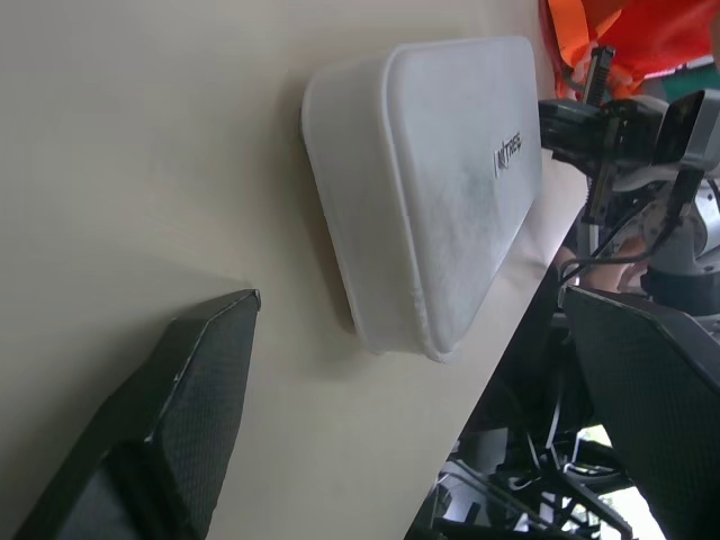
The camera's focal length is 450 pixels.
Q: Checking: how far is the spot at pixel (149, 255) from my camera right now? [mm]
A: ~82 mm
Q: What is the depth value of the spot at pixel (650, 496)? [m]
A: ~0.069 m
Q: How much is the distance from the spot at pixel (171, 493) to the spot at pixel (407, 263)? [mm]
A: ~64 mm
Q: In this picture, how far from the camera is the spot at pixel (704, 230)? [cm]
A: ~33.6 cm
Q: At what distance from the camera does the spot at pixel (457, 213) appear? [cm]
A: ~11.4 cm
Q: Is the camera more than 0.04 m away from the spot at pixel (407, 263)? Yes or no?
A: Yes
